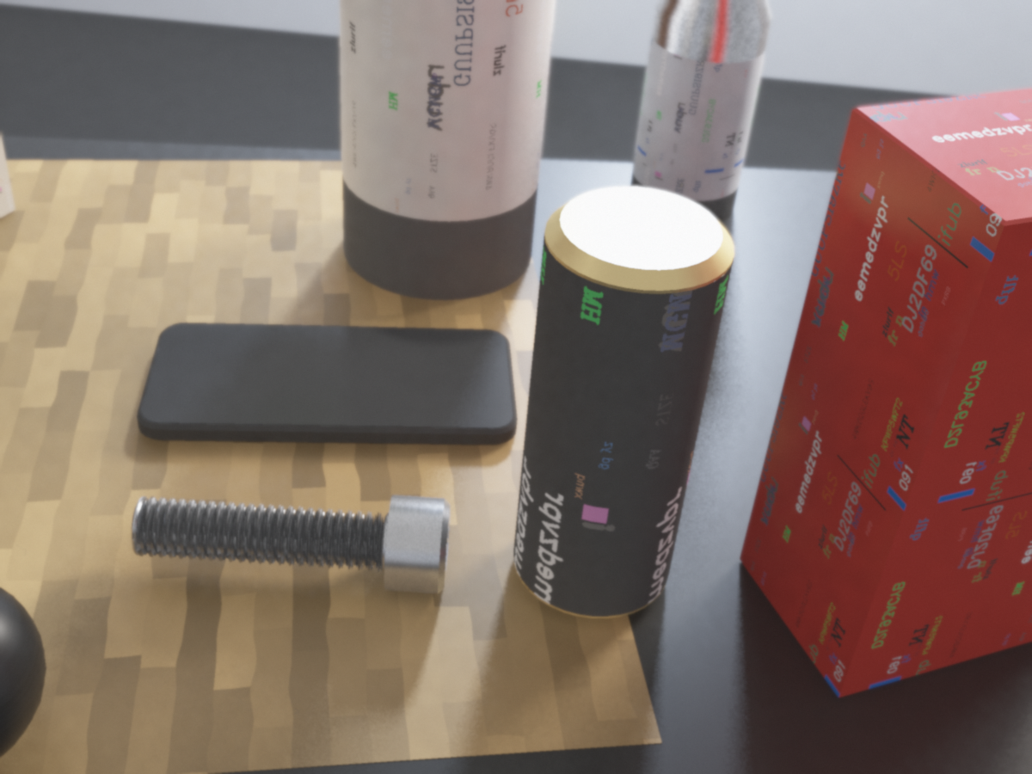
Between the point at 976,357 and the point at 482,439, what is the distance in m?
0.205

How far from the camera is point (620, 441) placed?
0.359 meters

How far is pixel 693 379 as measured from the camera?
35.5 cm

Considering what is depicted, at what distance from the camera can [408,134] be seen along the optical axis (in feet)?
1.659

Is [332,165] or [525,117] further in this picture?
[332,165]

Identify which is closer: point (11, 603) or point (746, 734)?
point (11, 603)

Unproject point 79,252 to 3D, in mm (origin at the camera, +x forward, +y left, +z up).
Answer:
(562, 196, 60)

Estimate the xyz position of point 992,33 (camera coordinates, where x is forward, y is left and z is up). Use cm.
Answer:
(281.7, -107.0, 79.4)

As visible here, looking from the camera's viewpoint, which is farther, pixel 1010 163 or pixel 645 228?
pixel 645 228

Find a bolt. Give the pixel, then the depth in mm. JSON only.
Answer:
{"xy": [304, 537], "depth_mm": 401}

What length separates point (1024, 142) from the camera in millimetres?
323

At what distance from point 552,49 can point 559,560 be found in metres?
2.659

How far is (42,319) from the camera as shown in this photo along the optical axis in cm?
52.0

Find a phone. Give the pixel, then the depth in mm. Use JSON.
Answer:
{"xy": [329, 384], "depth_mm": 485}

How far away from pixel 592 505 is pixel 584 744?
7.0 centimetres

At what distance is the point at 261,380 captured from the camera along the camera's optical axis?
48.4cm

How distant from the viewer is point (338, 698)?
1.236 feet

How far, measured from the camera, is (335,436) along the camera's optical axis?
1.530 ft

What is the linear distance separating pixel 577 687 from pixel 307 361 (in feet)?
0.594
